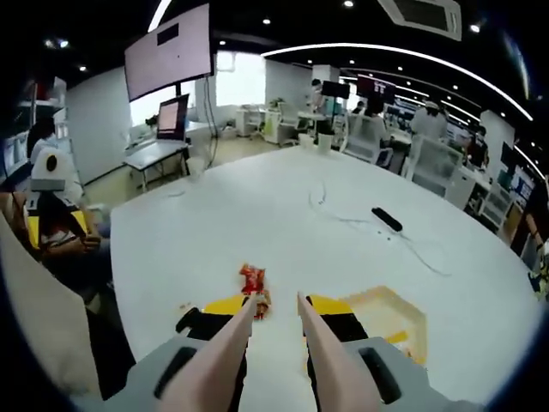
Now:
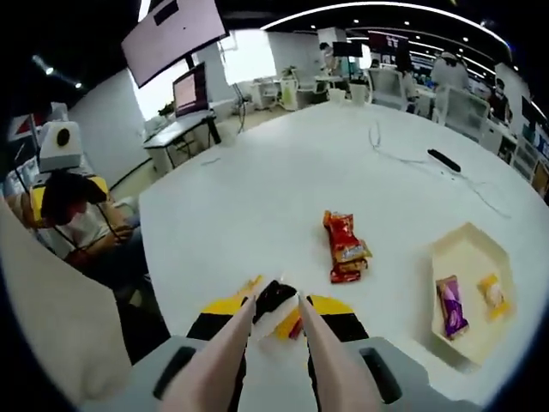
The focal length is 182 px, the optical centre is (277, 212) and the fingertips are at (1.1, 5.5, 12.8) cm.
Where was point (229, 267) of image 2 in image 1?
[171, 292]
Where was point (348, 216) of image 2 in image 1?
[261, 270]
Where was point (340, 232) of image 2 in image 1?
[249, 281]
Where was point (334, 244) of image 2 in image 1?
[245, 290]
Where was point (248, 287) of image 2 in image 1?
[180, 310]
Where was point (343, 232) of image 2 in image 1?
[250, 282]
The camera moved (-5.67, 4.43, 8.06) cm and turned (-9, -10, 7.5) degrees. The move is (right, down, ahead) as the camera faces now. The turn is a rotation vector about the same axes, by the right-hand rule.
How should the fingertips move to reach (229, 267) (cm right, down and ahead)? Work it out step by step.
Same point in image 1: (171, 292)
Lens distortion: too large to triangulate
Estimated depth ≈ 24.3 cm
Right of the camera ≈ -6.8 cm
Down from the camera ≈ 7.8 cm
From the fingertips = (right, down, depth) − fingertips = (-6.8, 7.8, 24.3) − (1.1, 5.5, 12.8) = (-7.9, 2.3, 11.5) cm
Between the fingers? no
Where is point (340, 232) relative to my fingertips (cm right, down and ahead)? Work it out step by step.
Same point in image 1: (249, 281)
Lens distortion: too large to triangulate
Estimated depth ≈ 19.7 cm
Right of the camera ≈ 7.1 cm
Down from the camera ≈ 2.3 cm
From the fingertips = (right, down, depth) − fingertips = (7.1, 2.3, 19.7) − (1.1, 5.5, 12.8) = (6.0, -3.2, 6.9) cm
Between the fingers? no
